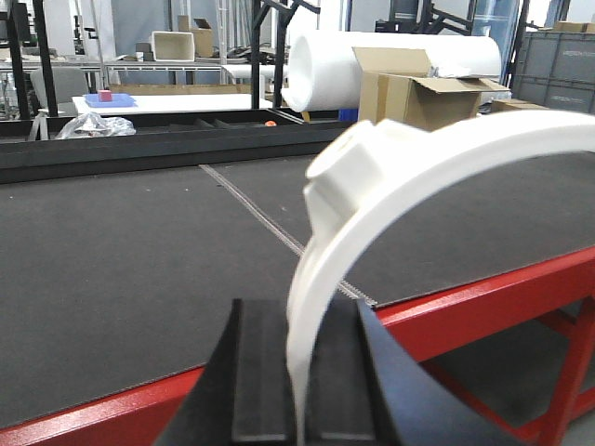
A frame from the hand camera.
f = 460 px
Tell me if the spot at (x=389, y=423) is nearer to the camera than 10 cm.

yes

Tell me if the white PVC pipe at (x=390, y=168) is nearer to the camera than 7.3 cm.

no

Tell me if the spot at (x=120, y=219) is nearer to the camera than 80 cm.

no

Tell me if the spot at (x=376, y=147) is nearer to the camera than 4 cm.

no

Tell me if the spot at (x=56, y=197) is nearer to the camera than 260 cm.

yes

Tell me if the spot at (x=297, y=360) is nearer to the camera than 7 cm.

no

